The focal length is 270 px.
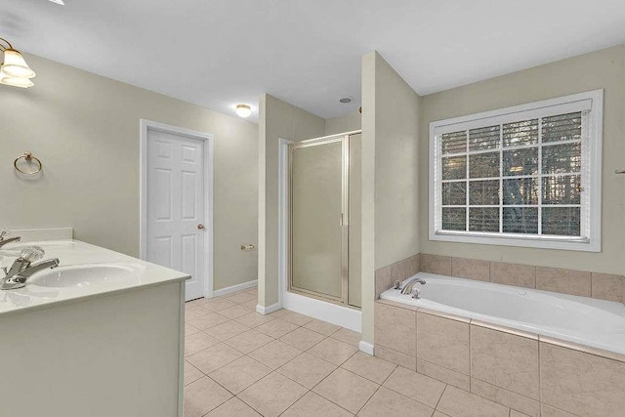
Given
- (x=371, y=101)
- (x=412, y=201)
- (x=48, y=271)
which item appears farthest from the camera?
(x=412, y=201)

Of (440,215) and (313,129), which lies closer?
(440,215)

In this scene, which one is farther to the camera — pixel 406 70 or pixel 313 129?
pixel 313 129

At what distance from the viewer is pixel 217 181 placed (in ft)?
11.5

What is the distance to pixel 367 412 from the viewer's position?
5.15ft

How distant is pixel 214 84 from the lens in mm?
2762

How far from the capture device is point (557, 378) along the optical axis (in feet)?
4.92

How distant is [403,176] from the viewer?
262 cm

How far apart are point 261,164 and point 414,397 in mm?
2450

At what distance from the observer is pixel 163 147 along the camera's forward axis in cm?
312

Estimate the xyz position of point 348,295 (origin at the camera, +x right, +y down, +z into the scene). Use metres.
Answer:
(0.35, 0.86, 2.70)

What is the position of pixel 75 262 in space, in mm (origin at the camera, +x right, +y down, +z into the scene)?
(-1281, 291, 1477)

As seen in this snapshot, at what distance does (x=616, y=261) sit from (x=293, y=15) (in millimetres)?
2935

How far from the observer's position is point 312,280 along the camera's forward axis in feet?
9.82

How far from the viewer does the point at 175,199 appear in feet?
10.6

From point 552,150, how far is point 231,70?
2894 millimetres

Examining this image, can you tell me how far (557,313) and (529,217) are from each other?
0.81m

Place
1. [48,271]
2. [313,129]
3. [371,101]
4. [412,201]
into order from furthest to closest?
[313,129] → [412,201] → [371,101] → [48,271]

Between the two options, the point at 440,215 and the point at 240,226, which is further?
the point at 240,226

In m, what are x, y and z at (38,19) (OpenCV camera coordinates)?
(-1.81, -1.25, 1.81)

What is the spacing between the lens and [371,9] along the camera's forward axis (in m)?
1.72

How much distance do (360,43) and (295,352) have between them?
2.48 meters

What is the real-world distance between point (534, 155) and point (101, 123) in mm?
3963
